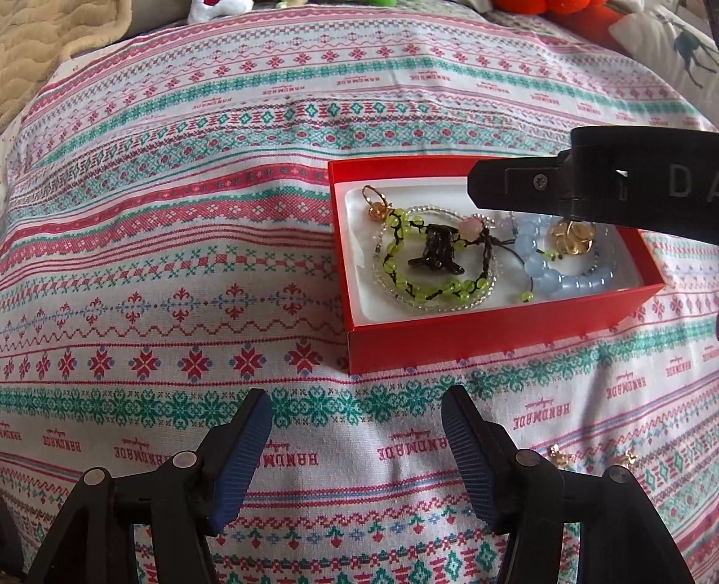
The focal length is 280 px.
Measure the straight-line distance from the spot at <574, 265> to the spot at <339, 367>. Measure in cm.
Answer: About 14.3 cm, straight-line.
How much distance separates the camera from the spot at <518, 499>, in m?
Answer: The spot at <518, 499> sits about 0.061 m away.
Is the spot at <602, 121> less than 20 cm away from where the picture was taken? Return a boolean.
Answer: false
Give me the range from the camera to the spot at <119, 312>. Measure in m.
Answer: That's 0.153 m.
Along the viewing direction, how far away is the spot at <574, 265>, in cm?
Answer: It's roughly 15.8 cm from the lens.
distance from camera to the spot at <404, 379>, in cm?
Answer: 16.3 cm, roughly.
